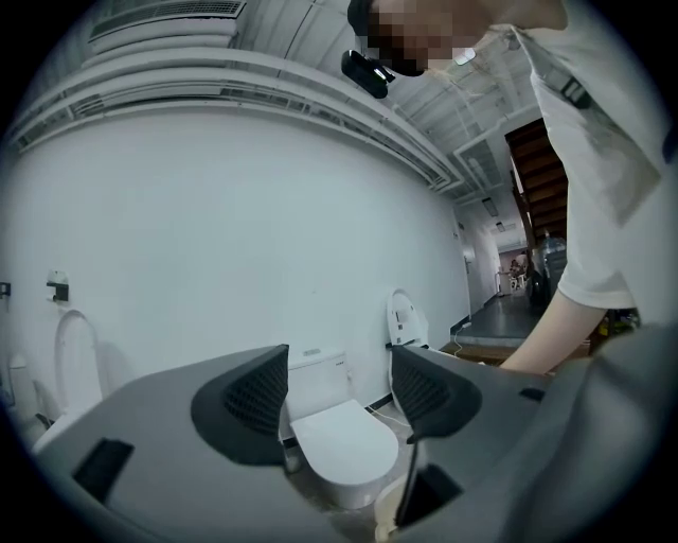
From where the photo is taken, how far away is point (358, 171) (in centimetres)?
139.5

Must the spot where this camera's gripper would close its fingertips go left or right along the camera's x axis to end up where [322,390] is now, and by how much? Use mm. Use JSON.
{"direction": "left", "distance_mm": 100}

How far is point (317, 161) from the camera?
1166 mm

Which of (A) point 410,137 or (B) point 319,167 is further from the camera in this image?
(A) point 410,137

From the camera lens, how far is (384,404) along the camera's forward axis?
1.090m

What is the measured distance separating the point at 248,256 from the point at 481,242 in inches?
204.99

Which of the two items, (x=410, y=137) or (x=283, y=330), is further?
(x=410, y=137)

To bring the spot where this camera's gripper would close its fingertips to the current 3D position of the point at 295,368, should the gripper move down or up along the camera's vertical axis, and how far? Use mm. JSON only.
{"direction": "down", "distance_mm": 398}

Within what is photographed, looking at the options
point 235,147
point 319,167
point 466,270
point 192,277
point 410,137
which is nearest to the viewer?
point 192,277

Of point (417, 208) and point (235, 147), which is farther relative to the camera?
point (417, 208)

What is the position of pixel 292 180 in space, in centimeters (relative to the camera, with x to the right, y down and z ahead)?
(-34.2, -63.7, 103.1)

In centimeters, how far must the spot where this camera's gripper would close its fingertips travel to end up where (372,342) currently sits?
117.3

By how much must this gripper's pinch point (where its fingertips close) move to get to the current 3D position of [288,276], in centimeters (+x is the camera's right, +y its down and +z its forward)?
(-31.7, -1.7, 81.0)

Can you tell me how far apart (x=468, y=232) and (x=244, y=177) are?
4118 millimetres

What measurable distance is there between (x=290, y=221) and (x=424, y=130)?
2.070 m

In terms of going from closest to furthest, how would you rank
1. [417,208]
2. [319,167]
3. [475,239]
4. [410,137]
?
[319,167]
[410,137]
[417,208]
[475,239]

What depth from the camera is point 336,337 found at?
1.007 metres

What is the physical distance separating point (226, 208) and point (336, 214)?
0.745 meters

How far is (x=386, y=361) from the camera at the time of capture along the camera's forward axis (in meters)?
1.185

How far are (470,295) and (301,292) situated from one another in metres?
3.032

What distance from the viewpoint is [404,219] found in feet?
5.356

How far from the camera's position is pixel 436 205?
2228 millimetres

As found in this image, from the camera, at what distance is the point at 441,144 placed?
5.505ft

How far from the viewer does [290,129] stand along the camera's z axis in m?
1.086

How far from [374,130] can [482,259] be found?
13.198 feet

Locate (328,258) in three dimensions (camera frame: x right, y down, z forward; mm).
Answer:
(-81, -80, 1076)

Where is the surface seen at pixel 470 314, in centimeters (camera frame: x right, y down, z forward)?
(233.0, 79.7, 235.6)
